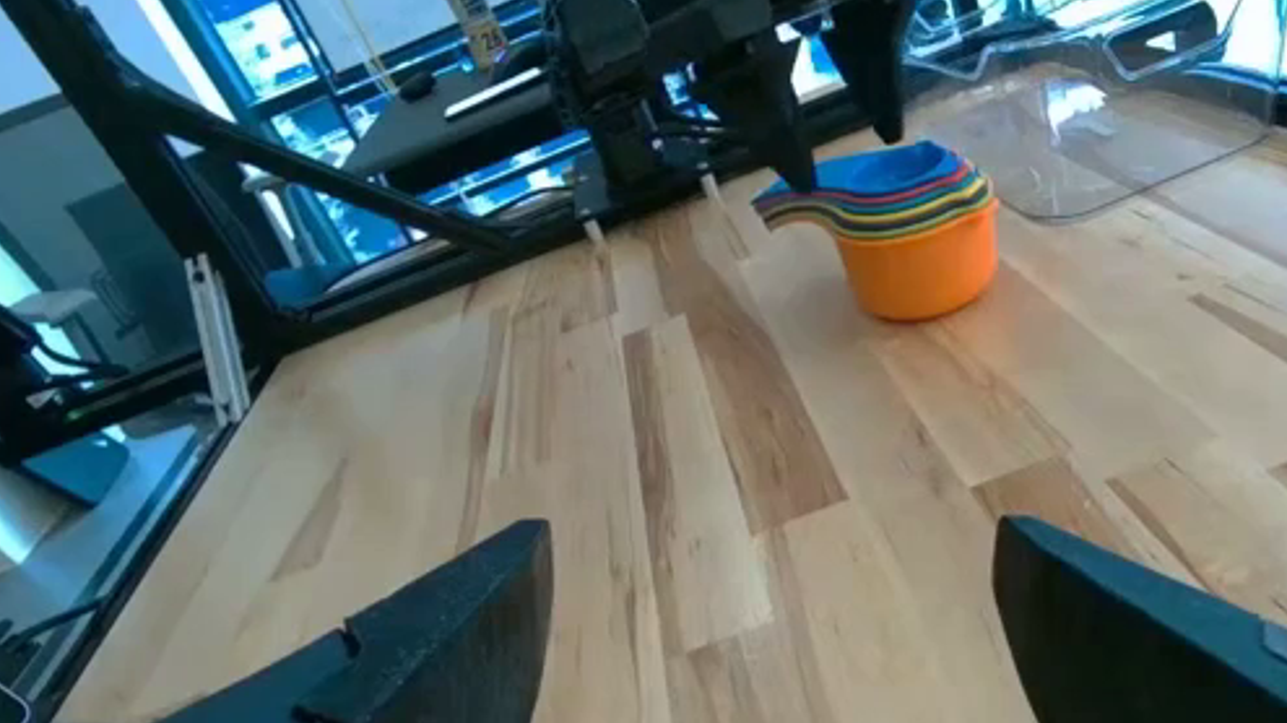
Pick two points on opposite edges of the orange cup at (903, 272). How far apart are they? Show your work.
Physical size ≈ 7.5 cm
Opposite edges: (850, 286), (994, 250)
Apparent size = √((994 - 850)² + (286 - 250)²) = 148 px
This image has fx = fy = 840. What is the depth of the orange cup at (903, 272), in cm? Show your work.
Depth = focal length · physical size / apparent size = 840 · 7.5 / 148 = 42.6 cm
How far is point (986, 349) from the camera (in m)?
0.404
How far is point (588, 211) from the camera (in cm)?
73.3
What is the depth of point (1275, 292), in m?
0.367
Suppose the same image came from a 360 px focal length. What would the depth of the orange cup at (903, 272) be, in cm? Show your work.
Depth = focal length · physical size / apparent size = 360 · 7.5 / 148 = 18.2 cm
